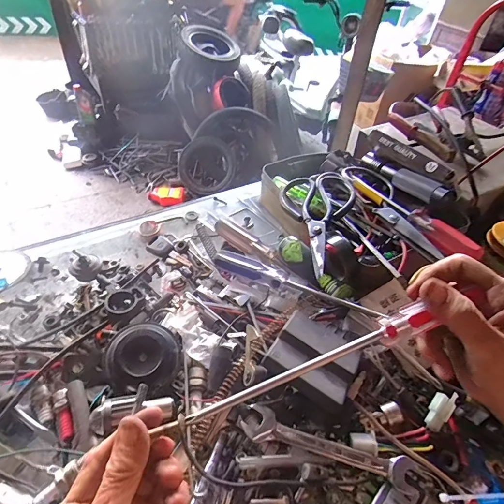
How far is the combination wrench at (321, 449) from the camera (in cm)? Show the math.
Edges: (243, 419), (405, 476)
Physical size parallel to the image plane ≈ 14.5 cm
Size in pixels = √((405 − 243)² + (476 − 419)²) = 172 px
Focal length ≈ 350 px
Depth = focal length × physical size / size in pixels = 350 × 14.5 / 172 = 29.5 cm
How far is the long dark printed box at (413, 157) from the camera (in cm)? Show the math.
Edges: (367, 137), (452, 180)
Physical size parallel to the image plane ≈ 13.2 cm
Size in pixels = √((452 − 367)² + (180 − 137)²) = 95 px
Depth = focal length × physical size / size in pixels = 350 × 13.2 / 95 = 48.6 cm
